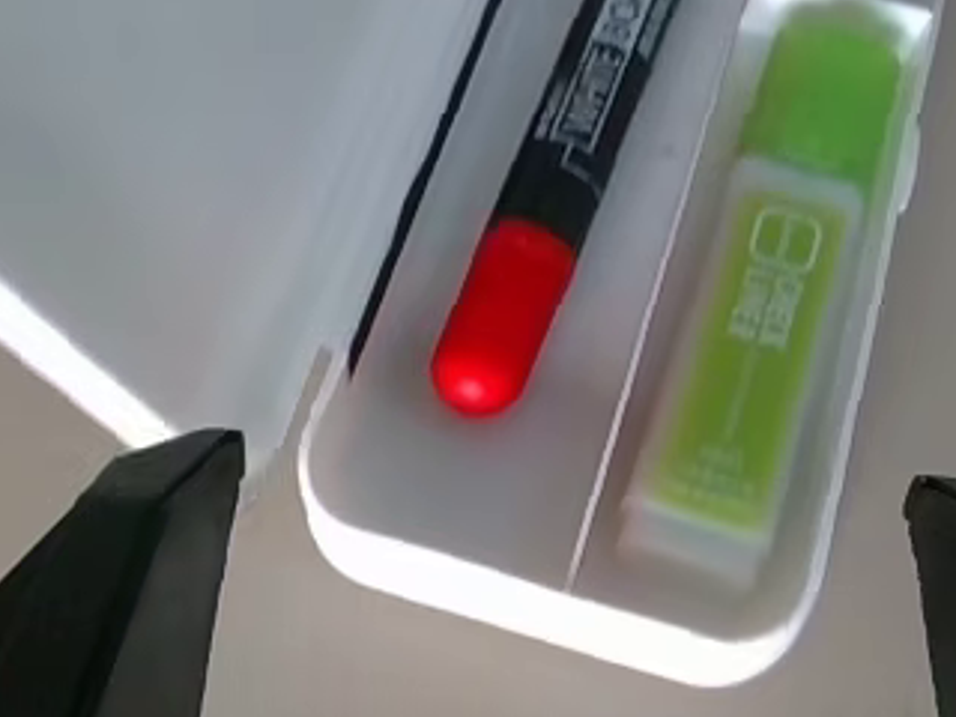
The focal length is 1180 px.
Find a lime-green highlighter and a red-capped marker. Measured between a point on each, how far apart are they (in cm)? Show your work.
Lime-green highlighter: pixel (754, 359), depth ≈ 19.7 cm
Red-capped marker: pixel (503, 315), depth ≈ 19.9 cm
Offset in the image plane ≈ 4.3 cm
Depth offset = 19.9 - 19.7 = 0.2 cm
Straight-line distance = √(offset in the image plane² + depth offset²) = √(4.3² + 0.2²) = 4.3 cm
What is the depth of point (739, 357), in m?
0.198
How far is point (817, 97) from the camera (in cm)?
21.8
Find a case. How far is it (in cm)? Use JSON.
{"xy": [195, 61], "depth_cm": 16.7}
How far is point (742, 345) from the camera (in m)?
0.199
